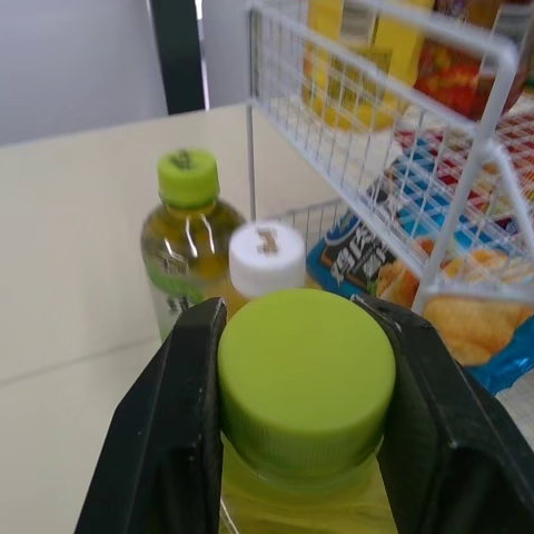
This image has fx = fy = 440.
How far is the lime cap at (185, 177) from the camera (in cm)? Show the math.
Physical size ≈ 2.9 cm
Opposite edges: (158, 180), (217, 175)
Apparent size = √((217 − 158)² + (180 − 175)²) = 59 px
Depth = focal length × physical size / apparent size = 440 × 2.9 / 59 = 21.6 cm
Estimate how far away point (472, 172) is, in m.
0.119
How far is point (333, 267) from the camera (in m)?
0.312
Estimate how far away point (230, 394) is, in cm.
7.0
